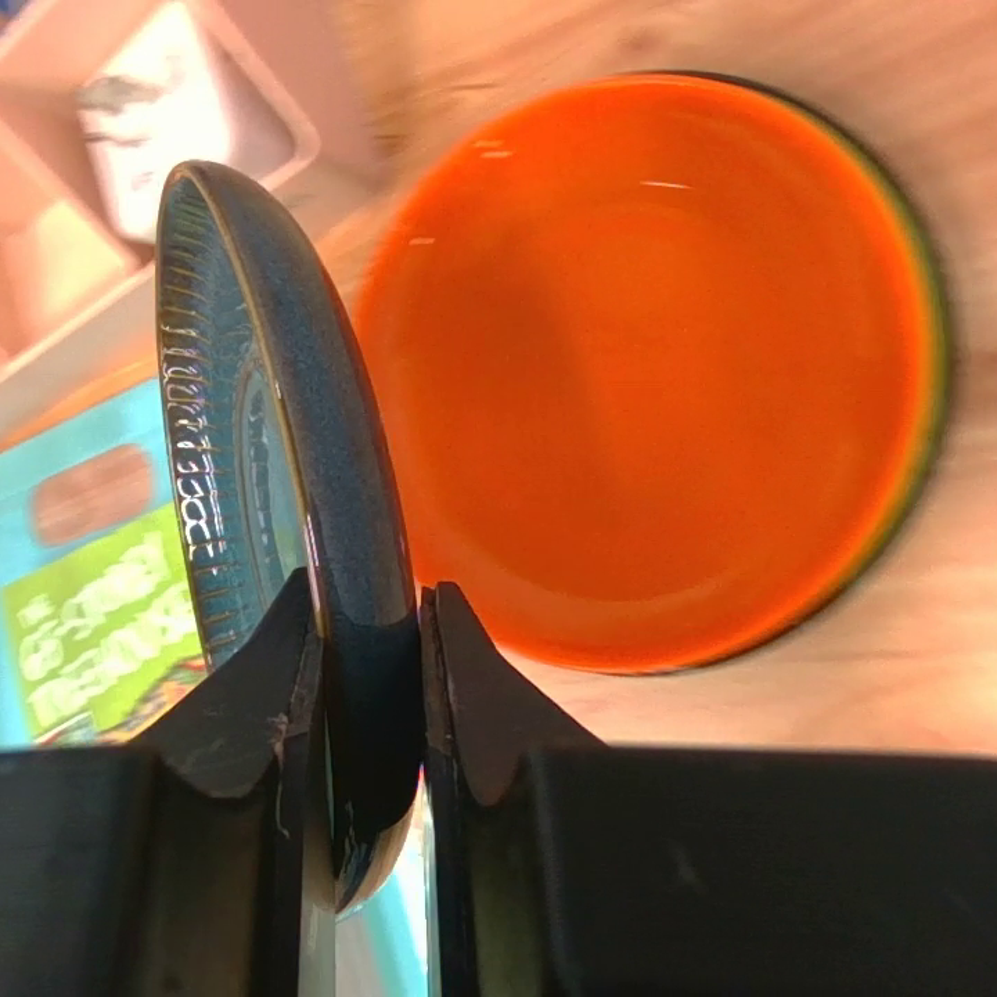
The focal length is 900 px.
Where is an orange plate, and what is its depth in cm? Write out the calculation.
Pixel: (651, 313)
Opposite edges: (593, 83), (730, 654)
Span in the image = √((730 - 593)² + (654 - 83)²) = 587 px
Physical span ≈ 14.6 cm
Distance = focal length · physical span / span in the image = 900 · 14.6 / 587 = 22.4 cm
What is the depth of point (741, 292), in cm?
22.6
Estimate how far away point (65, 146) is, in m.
0.29
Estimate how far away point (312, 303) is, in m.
0.11
